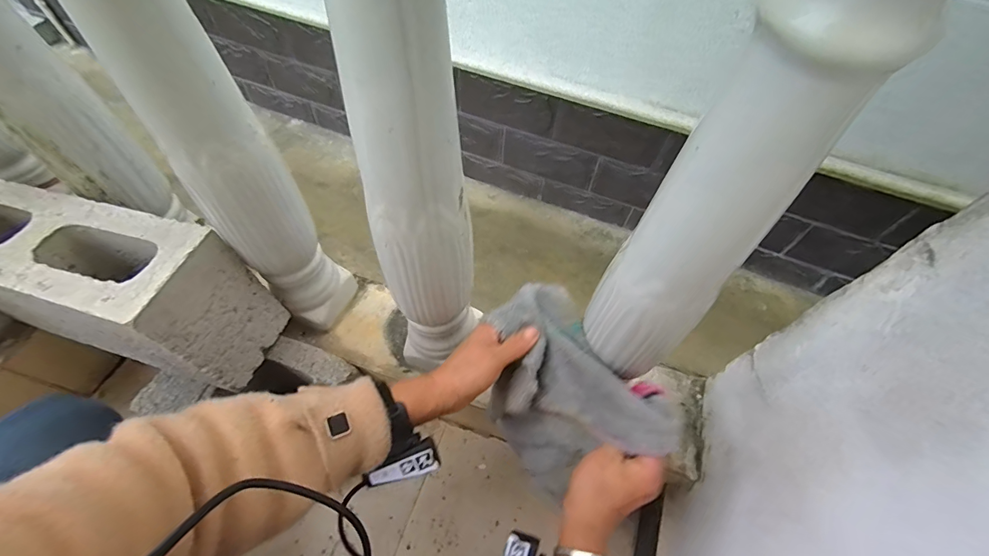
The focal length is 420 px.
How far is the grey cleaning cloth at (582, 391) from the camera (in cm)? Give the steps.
Endpoints: (527, 283), (664, 456)
Actual size ≈ 24.7 cm
Size in the image = √((664 − 527)² + (456 − 283)²) = 221 px
Depth = focal length × actual size ÷ size in the image = 420 × 24.7 ÷ 221 = 46.9 cm
